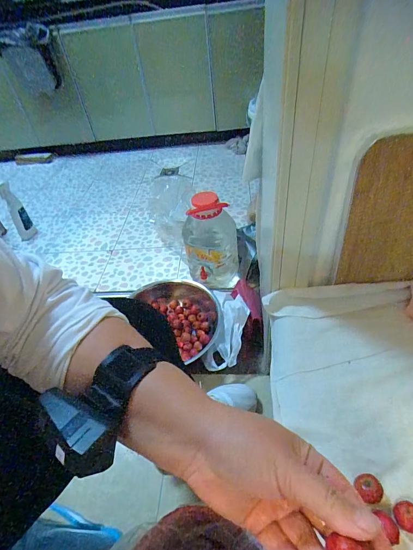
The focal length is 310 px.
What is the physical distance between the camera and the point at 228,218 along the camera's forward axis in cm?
94.0

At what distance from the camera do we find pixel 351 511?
175 millimetres

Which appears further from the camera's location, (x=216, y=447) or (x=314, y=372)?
(x=314, y=372)

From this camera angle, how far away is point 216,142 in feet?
5.708

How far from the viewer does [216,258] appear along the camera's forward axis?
91.6 cm

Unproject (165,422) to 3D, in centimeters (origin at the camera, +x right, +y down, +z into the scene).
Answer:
(-2.9, 10.5, 21.8)

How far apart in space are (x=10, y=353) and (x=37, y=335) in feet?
0.084

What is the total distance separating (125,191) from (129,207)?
0.102m

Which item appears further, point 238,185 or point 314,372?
point 238,185

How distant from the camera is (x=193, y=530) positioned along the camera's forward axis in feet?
1.338

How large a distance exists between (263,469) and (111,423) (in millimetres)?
111

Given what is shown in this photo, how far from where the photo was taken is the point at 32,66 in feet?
4.104

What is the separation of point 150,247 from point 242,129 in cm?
95.9

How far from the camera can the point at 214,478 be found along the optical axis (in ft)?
0.668

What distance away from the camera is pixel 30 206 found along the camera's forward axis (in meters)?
1.419

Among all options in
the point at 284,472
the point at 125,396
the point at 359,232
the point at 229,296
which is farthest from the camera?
the point at 229,296

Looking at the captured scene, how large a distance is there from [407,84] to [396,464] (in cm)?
50.2

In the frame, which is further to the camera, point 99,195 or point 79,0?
point 99,195

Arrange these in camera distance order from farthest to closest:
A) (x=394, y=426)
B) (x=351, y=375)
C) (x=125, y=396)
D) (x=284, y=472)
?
(x=351, y=375) > (x=394, y=426) > (x=125, y=396) > (x=284, y=472)

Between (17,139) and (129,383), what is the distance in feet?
5.903

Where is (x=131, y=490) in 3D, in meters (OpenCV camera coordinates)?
(-0.149, 0.431, 0.611)

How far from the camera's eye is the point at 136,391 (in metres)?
0.230

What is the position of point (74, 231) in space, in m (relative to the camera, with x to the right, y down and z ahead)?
(-0.542, -0.179, 1.262)
